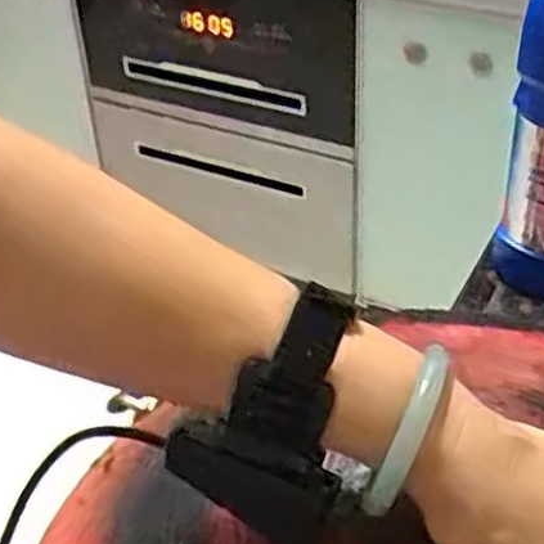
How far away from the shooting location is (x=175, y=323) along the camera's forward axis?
12.84 inches

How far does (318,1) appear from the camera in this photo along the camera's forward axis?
1445 mm

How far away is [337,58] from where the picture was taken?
1480 millimetres

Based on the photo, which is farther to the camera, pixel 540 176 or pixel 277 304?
pixel 540 176

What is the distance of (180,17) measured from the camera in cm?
160.5

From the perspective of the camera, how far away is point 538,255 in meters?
0.68

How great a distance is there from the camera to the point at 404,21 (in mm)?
1370

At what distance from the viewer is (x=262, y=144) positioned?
66.48 inches

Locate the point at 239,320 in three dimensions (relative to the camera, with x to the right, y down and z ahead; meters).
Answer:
(-0.012, 0.018, 0.333)

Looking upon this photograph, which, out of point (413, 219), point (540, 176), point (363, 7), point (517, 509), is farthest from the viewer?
point (413, 219)

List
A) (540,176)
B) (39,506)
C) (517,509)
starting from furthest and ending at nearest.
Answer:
1. (540,176)
2. (39,506)
3. (517,509)

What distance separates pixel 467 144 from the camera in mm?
1445

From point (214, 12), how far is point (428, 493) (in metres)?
1.36

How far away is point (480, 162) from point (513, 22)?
0.874 feet

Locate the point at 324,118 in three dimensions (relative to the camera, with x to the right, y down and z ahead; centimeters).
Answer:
(9.4, -27.5, 156.8)

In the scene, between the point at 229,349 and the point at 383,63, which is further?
the point at 383,63

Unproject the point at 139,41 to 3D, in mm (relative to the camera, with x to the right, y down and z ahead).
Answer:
(-253, -440, 1678)

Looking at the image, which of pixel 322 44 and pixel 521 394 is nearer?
pixel 521 394

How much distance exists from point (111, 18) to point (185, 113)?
22.8 cm

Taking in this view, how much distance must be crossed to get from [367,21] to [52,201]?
3.869 ft

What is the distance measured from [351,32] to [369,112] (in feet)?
0.53

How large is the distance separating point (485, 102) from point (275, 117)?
43.2 cm

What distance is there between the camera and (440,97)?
141.7 centimetres
